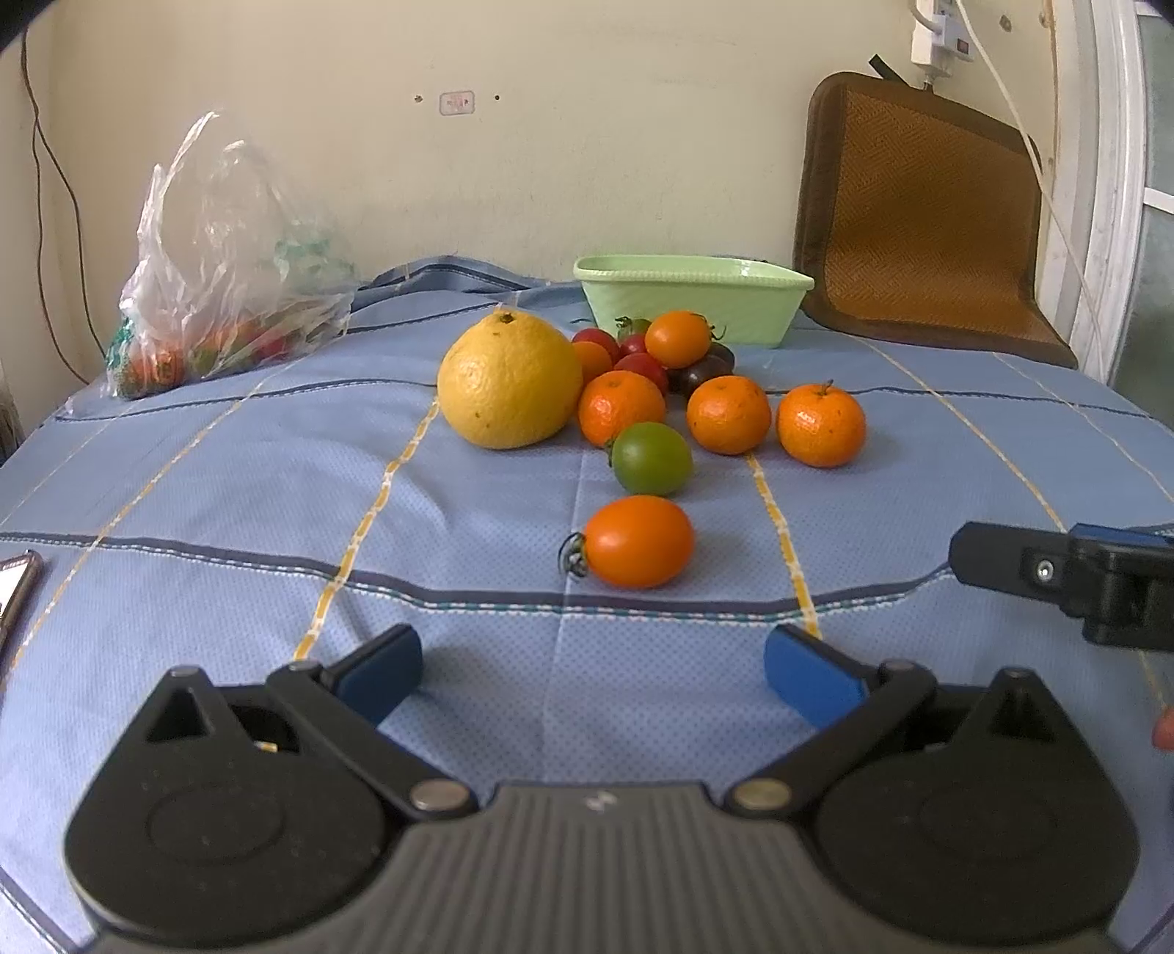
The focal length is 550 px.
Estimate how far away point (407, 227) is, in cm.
48.2
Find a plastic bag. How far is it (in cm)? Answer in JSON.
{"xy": [258, 282], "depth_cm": 37.9}
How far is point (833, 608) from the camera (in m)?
0.164
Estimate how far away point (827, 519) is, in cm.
20.1
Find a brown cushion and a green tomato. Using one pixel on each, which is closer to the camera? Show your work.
Brown cushion: at (919, 200), depth ≈ 46.3 cm
Green tomato: at (650, 459), depth ≈ 20.4 cm
Compare the depths: 20.4 < 46.3
Closer to the camera: green tomato
